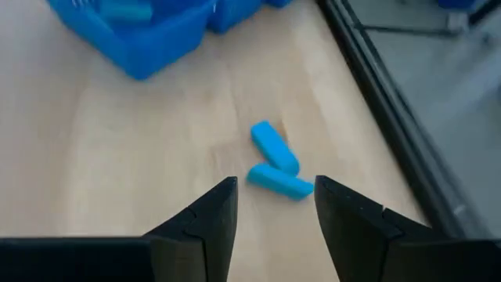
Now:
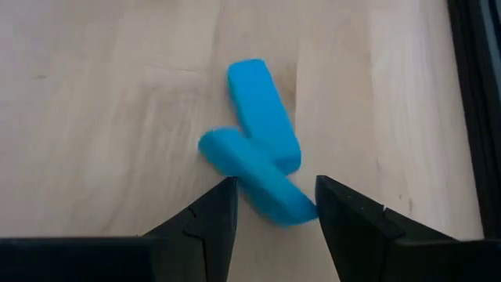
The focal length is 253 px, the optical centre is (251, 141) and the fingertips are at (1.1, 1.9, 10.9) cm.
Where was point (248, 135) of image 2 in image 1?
[273, 161]
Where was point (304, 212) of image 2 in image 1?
[311, 189]
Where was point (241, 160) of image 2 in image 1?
[271, 178]
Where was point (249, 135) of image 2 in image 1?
[273, 161]
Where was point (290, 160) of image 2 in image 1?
[295, 167]
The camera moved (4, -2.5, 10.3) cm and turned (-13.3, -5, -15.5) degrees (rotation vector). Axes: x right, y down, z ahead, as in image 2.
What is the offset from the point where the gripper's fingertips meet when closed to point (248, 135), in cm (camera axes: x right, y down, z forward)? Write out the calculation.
In image 1: (273, 161)
Lens distortion: small
Corrected for the turn = (273, 161) rotated by (13.3, 5, 15.5) degrees = (297, 111)
Parallax in x = 297 − 248 = 49 px
Pixels from centre = 297 − 251 = 46 px
Depth = (focal length × move right − pixels from centre × move ahead) ÷ parallax = (253 × 4 − 46 × 10.3) ÷ 49 = (1012 − 473.8) ÷ 49 = 538.2 ÷ 49 = 11.0 cm
Right of the camera = (x − centre x) × depth ÷ focal length = (248 − 251) × 11.0 ÷ 253 = -0.1 cm
Down from the camera = (y − centre y) × depth ÷ focal length = (135 − 141) × 11.0 ÷ 253 = -0.3 cm
Offset = (right, down, depth) − fingertips = (-0.1, -0.3, 11.0) − (1.1, 1.9, 10.9) = (-1.2, -2.2, 0.1) cm
Would closing now pinch that exact spot? no
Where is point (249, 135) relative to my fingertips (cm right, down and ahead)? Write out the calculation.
In image 1: (273, 161)
Lens distortion: small
Corrected for the turn = (273, 161) rotated by (13.3, 5, 15.5) degrees = (297, 111)
Parallax in x = 297 − 249 = 48 px
Pixels from centre = 297 − 251 = 46 px
Depth = (focal length × move right − pixels from centre × move ahead) ÷ parallax = (253 × 4 − 46 × 10.3) ÷ 48 = (1012 − 473.8) ÷ 48 = 538.2 ÷ 48 = 11.2 cm
Right of the camera = (x − centre x) × depth ÷ focal length = (249 − 251) × 11.2 ÷ 253 = -0.1 cm
Down from the camera = (y − centre y) × depth ÷ focal length = (135 − 141) × 11.2 ÷ 253 = -0.3 cm
Offset = (right, down, depth) − fingertips = (-0.1, -0.3, 11.2) − (1.1, 1.9, 10.9) = (-1.2, -2.2, 0.3) cm
Would closing now pinch that exact spot? no
